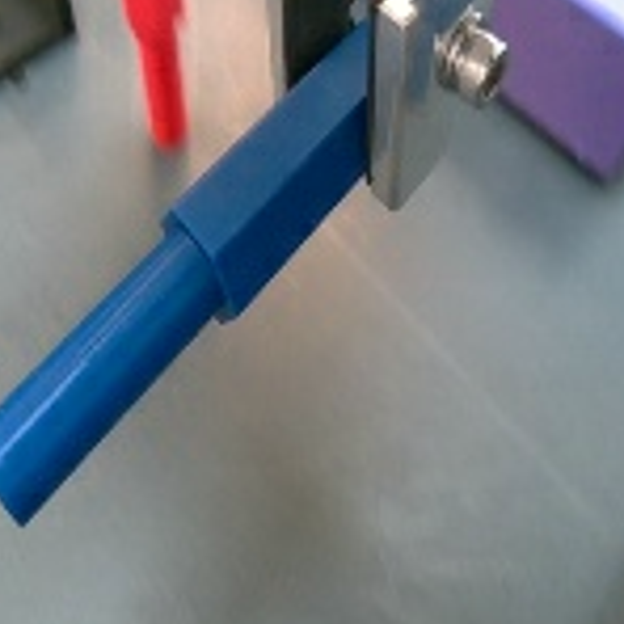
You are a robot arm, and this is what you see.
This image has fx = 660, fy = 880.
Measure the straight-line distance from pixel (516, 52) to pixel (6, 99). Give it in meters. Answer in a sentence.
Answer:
A string stretched from pixel (516, 52) to pixel (6, 99) would measure 0.217 meters.
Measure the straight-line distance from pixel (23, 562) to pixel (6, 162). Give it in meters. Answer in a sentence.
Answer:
A string stretched from pixel (23, 562) to pixel (6, 162) would measure 0.125 meters.
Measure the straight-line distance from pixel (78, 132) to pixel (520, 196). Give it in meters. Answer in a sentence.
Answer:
A string stretched from pixel (78, 132) to pixel (520, 196) would measure 0.184 meters.
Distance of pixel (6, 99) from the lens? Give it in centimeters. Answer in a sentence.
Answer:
The distance between the lens and pixel (6, 99) is 27.7 centimeters.
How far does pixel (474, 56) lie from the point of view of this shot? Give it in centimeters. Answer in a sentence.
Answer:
Pixel (474, 56) appears at a camera distance of 12.1 centimeters.
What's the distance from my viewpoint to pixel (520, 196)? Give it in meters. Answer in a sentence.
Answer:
From where the picture was taken, pixel (520, 196) is about 0.267 meters away.
